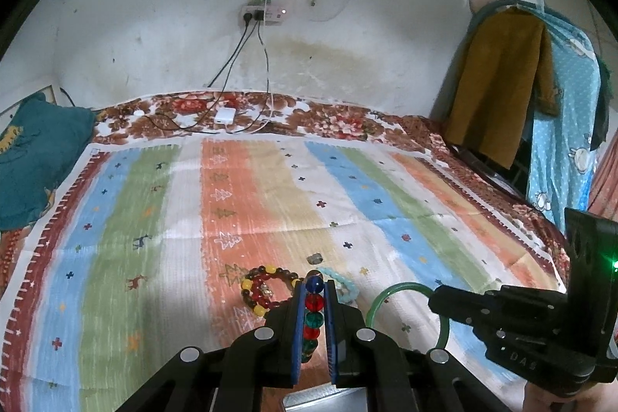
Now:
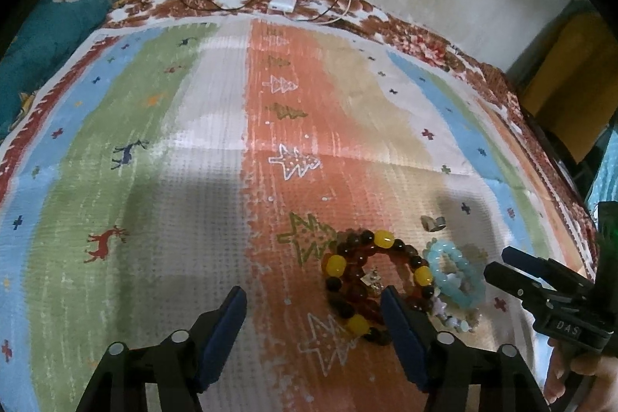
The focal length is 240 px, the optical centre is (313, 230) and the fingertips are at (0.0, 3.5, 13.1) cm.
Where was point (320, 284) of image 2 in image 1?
[239, 293]
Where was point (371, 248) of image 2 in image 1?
[266, 275]
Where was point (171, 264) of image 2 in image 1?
[170, 290]
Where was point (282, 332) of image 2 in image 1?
[221, 314]
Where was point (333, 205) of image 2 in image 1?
[247, 258]
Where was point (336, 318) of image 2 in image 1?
[248, 308]
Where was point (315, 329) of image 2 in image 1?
[236, 312]
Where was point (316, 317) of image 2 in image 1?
[237, 308]
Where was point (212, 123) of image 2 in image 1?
[184, 224]
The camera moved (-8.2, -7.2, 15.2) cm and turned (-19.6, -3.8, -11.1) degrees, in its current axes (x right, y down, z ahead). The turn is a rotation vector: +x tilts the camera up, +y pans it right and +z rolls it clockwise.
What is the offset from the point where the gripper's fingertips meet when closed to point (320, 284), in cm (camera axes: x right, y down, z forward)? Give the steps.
In image 1: (239, 293)
Lens distortion: small
With the camera's turn undone = (239, 293) rotated by (19.6, 3.8, 11.1) degrees = (255, 196)
Shift in y = 196 - 284 = -88 px
Pixels from centre = 196 - 230 = -34 px
Depth = (focal length × move down - pixels from centre × move ahead) / shift = (240 × (-7.2) - (-34) × 15.2) / (-88) = (-1728 - (-516.8)) / (-88) = -1211.2 / (-88) = 13.8 cm
Right of the camera = (x - centre x) × depth / focal length = (320 - 313) × 13.8 / 240 = 0.4 cm
Down from the camera = (y - centre y) × depth / focal length = (284 - 230) × 13.8 / 240 = 3.1 cm
From the fingertips = (right, down, depth) - fingertips = (0.4, 3.1, 13.8) - (0.0, 3.5, 13.1) = (0.4, -0.4, 0.7) cm
Between the fingers? maybe
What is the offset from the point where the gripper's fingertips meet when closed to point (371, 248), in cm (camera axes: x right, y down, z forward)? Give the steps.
In image 1: (266, 275)
Lens distortion: small
With the camera's turn undone = (266, 275) rotated by (19.6, 3.8, 11.1) degrees = (283, 184)
Shift in x = 283 - 371 = -88 px
Pixels from centre = 283 - 313 = -30 px
Depth = (focal length × move right - pixels from centre × move ahead) / shift = (240 × (-8.2) - (-30) × 15.2) / (-88) = (-1968 - (-456)) / (-88) = -1512 / (-88) = 17.2 cm
Right of the camera = (x - centre x) × depth / focal length = (371 - 313) × 17.2 / 240 = 4.2 cm
Down from the camera = (y - centre y) × depth / focal length = (248 - 230) × 17.2 / 240 = 1.3 cm
From the fingertips = (right, down, depth) - fingertips = (4.2, 1.3, 17.2) - (0.0, 3.5, 13.1) = (4.2, -2.2, 4.1) cm
Between the fingers? no
